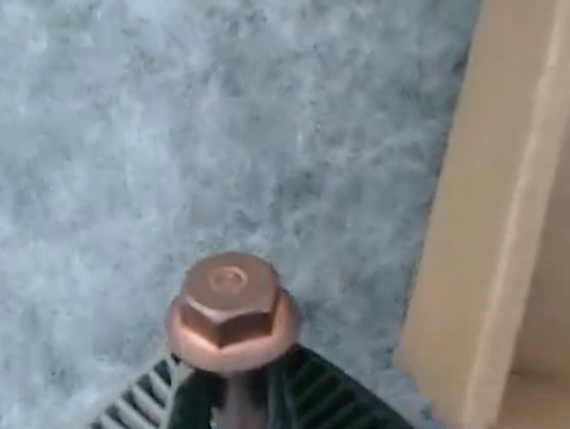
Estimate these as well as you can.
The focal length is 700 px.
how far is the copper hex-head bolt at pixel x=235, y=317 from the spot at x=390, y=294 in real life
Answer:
Approximately 4.8 cm.
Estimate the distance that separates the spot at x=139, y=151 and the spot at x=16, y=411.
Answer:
Approximately 5.5 cm.
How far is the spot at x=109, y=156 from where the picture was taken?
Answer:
Depth: 13.0 cm.
